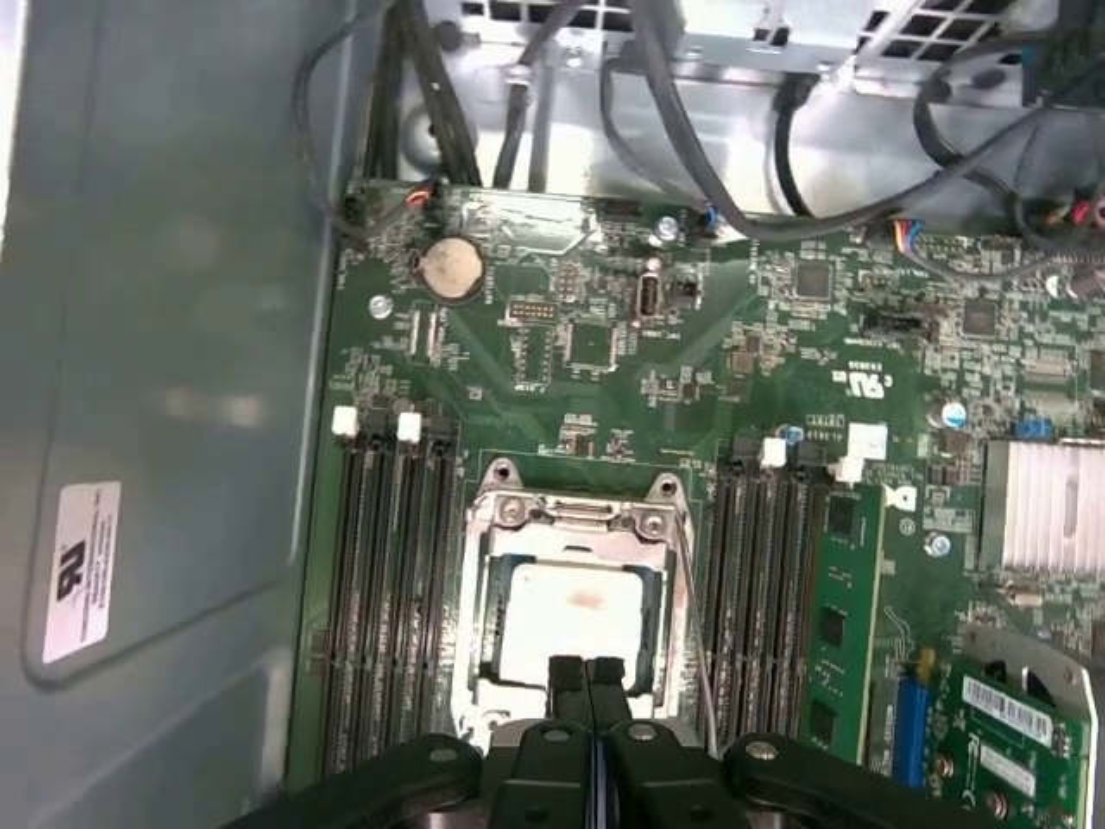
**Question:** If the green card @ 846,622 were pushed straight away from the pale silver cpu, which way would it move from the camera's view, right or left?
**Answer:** Right.

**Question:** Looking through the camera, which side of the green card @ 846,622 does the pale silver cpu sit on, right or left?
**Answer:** Left.

